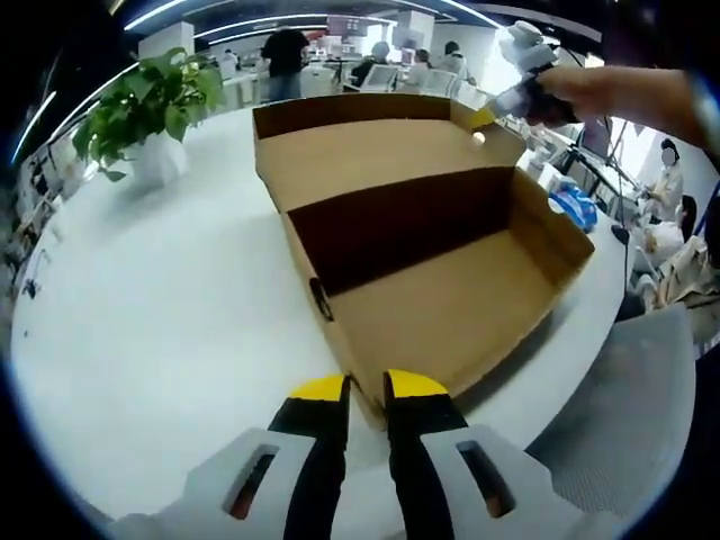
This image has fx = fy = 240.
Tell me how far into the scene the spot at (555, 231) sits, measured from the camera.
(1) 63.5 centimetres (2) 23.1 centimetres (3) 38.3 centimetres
2
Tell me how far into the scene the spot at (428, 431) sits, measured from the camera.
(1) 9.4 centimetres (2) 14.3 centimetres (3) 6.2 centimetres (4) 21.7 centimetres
3
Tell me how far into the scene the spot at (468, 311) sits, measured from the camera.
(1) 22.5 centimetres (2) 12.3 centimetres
1
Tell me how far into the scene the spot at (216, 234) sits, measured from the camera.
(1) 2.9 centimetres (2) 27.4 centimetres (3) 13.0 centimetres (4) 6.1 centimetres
2
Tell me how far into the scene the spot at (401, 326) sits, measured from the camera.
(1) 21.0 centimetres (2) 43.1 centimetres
1
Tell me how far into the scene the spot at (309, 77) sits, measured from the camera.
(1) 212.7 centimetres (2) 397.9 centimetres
1
